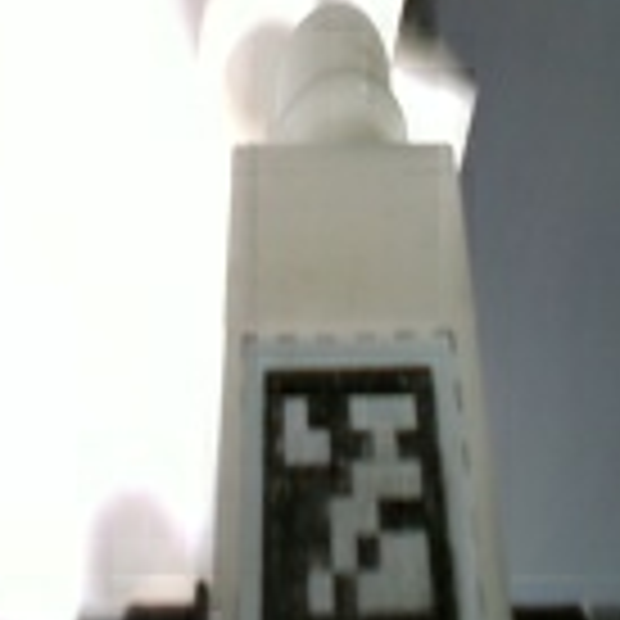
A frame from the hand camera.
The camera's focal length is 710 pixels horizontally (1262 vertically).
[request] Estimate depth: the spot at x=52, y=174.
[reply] 18.1 centimeters, roughly.
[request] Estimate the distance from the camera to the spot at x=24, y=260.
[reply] About 18.5 centimeters from the camera.
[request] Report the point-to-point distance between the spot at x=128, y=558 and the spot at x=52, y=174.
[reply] That's roughly 6.7 centimeters.
